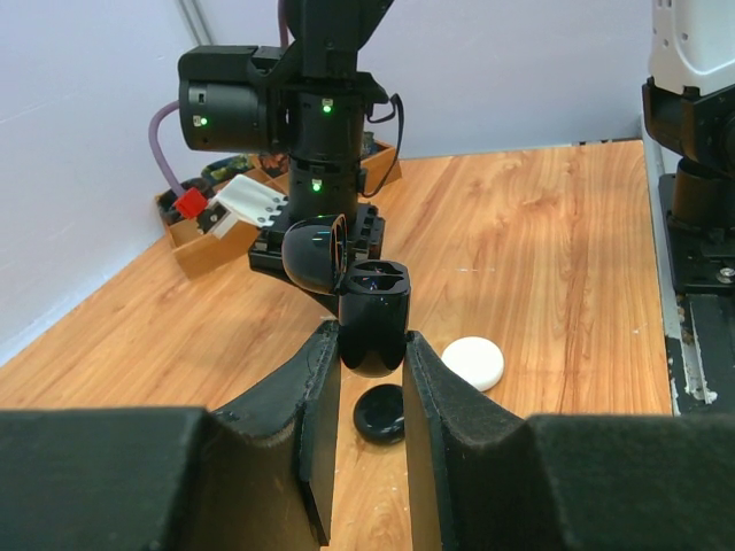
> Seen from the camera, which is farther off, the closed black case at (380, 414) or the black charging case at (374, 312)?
The closed black case.
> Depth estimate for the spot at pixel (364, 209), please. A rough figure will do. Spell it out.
Thirty-nine centimetres.
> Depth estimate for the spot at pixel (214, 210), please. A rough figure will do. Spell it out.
Thirty-seven centimetres.
